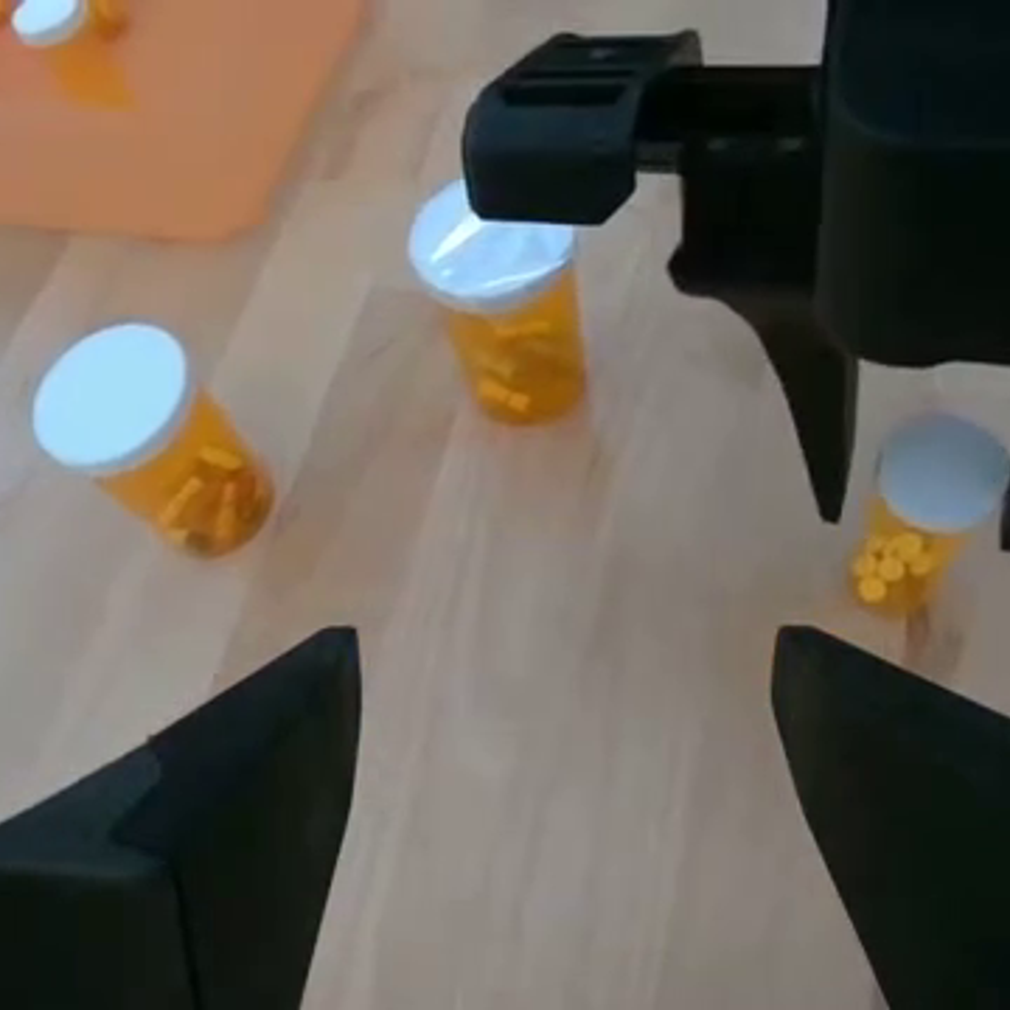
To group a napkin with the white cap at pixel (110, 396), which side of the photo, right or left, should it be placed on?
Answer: Left.
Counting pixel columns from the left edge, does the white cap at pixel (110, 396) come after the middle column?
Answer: No.
